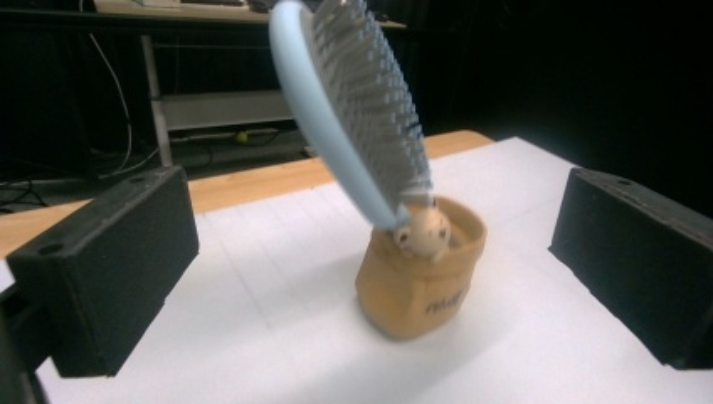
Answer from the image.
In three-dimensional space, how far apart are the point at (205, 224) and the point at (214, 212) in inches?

0.8 inches

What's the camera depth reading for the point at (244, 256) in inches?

12.2 inches

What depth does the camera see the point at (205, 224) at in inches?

13.4 inches

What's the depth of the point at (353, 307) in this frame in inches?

11.0 inches

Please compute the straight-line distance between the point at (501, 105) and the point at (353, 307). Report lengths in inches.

54.9 inches

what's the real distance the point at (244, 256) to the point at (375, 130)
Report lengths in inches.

8.0 inches

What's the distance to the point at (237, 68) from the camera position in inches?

62.1 inches

